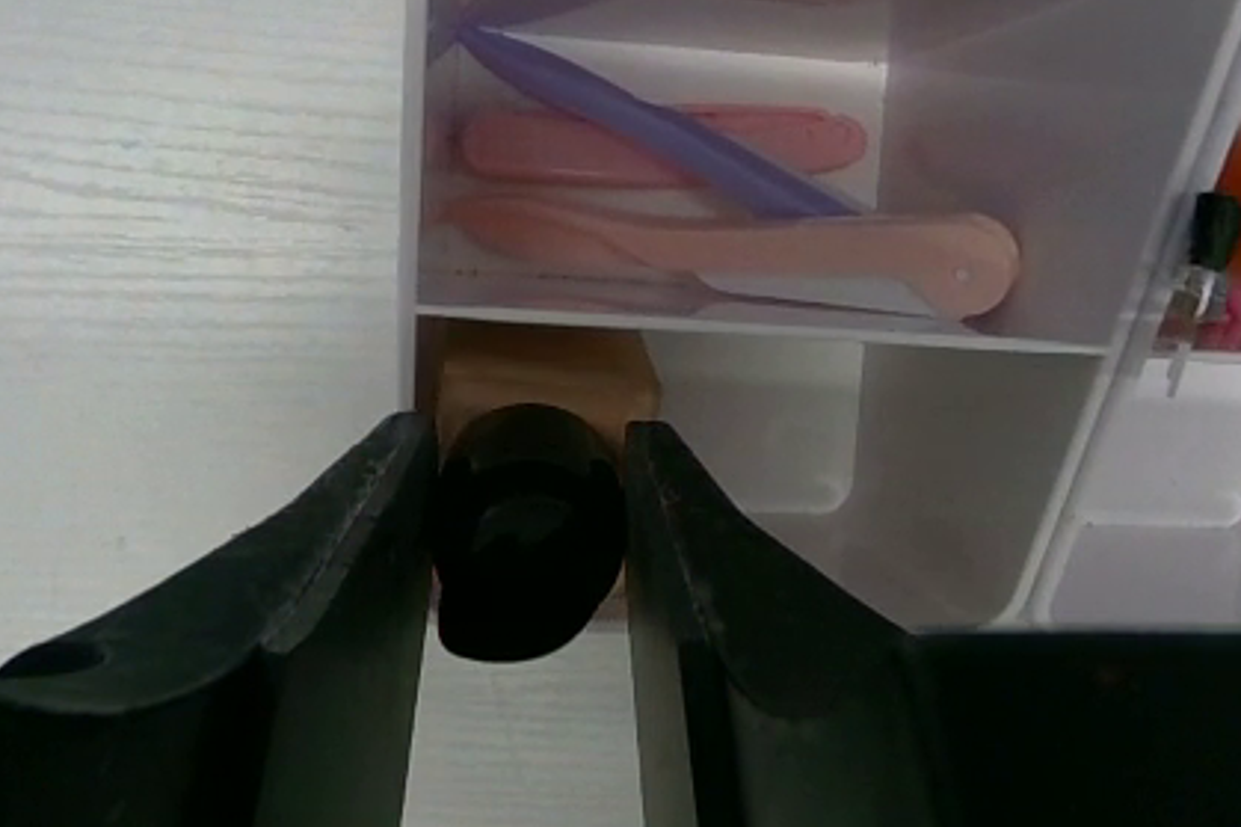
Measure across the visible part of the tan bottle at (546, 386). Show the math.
Actual size ~ 3.1 cm
Endpoints: (430, 386), (659, 386)
Apparent size = 659 - 430 = 229 px
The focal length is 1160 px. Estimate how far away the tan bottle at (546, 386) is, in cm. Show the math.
Depth = focal length * actual size / apparent size = 1160 * 3.1 / 229 = 15.7 cm
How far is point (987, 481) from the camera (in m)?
0.182
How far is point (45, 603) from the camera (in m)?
0.230
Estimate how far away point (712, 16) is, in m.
0.214
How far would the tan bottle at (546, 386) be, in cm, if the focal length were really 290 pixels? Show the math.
Depth = focal length * actual size / apparent size = 290 * 3.1 / 229 = 3.9 cm
